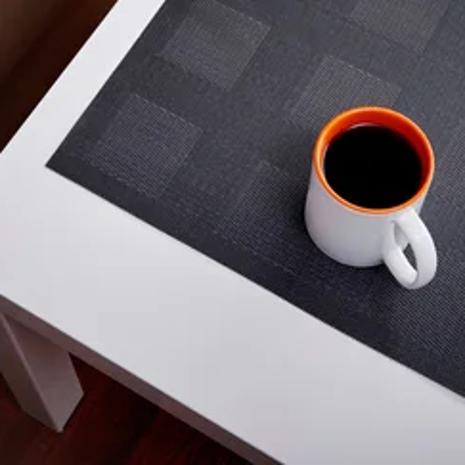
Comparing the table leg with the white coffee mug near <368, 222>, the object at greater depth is the table leg.
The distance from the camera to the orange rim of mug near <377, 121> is 112 cm.
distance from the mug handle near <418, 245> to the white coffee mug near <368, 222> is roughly 4 cm
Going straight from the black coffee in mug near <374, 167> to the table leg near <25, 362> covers 37 cm.
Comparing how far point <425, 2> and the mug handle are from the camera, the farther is point <425, 2>.
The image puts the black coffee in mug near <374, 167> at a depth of 113 cm.
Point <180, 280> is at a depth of 117 cm.
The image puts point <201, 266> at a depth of 117 cm.
